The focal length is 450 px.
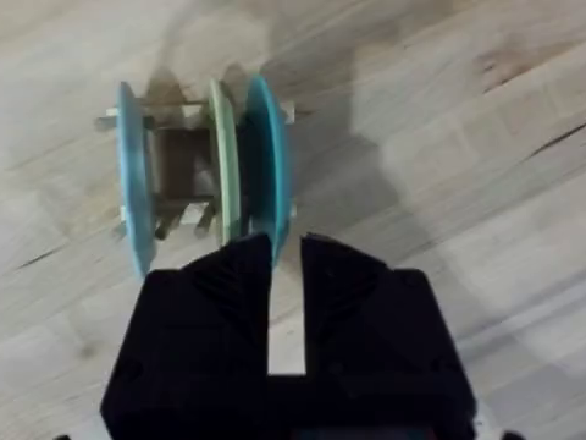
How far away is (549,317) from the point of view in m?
0.381

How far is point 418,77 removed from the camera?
32.3 cm

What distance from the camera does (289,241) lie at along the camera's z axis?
34.6cm

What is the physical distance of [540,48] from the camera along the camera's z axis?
0.324 metres

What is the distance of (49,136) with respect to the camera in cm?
31.3

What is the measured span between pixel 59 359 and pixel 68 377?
17 millimetres

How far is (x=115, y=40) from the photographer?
300 mm

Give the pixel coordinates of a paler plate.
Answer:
(220, 153)

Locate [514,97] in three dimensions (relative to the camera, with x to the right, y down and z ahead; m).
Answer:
(0.163, -0.091, 0.332)

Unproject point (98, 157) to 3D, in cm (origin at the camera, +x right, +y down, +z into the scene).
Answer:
(-14.1, -4.6, 31.9)

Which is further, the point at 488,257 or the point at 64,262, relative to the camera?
the point at 488,257

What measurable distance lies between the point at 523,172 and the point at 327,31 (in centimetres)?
18.4

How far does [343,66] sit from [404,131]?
0.066 meters

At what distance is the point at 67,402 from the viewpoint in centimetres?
36.8

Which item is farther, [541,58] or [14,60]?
[541,58]

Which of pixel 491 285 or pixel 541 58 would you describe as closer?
pixel 541 58

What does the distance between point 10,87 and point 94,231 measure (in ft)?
0.377

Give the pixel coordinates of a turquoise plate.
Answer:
(132,185)

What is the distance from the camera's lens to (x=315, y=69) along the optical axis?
31.6cm
